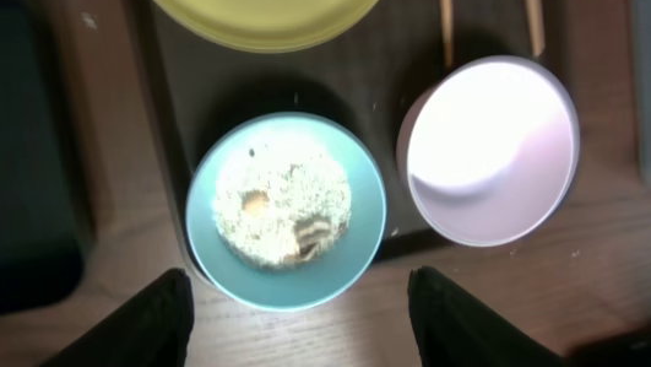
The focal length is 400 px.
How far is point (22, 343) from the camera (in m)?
0.27
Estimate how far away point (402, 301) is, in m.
0.31
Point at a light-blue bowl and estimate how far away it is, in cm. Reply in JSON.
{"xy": [296, 289], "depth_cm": 25.8}
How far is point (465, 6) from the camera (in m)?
0.28
